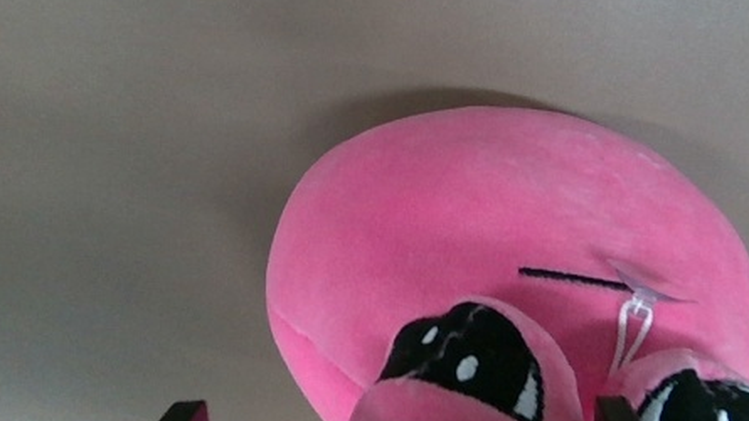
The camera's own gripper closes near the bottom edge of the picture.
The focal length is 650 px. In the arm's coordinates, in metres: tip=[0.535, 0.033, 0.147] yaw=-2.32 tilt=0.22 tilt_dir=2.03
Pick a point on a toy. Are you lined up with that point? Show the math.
Toy: at (485, 270)
Going straight down, the gripper lands at: (403, 410)
Error right in the image ≈ 0.020 m
Error up in the image ≈ 0.021 m
Image right, in the arm's axes = (cos(yaw), sin(yaw)) = (cos(-2.32), sin(-2.32)) = (-0.681, -0.732)
Image up, in the arm's axes = (-sin(yaw), cos(yaw)) = (0.732, -0.681)
Move = error right * image right + error up * image up = 0.020 * (-0.681, -0.732) + 0.021 * (0.732, -0.681) = (0.002, -0.029) m
New position = tip + move = (0.535, 0.033) + (0.002, -0.029) = (0.537, 0.004) m
Length of the move = sqrt(0.002^2 + (-0.029)^2) = 0.029 m
Lined up (within 0.02 m)? 0.029 >= 0.02, so no
